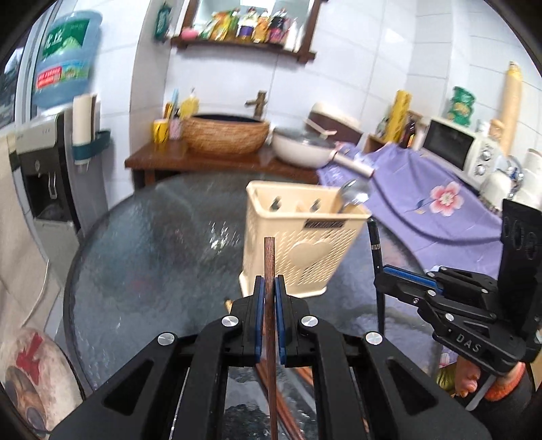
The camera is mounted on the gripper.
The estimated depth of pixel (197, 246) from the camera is 14.1 inches.
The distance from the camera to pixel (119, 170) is 27.6 inches.
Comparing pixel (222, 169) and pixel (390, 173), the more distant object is pixel (390, 173).
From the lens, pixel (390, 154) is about 37.1 inches away.
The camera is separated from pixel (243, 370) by 8.0 inches.
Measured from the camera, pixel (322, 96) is 39.5 inches away.
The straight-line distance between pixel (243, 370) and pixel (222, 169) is 26.0 inches.
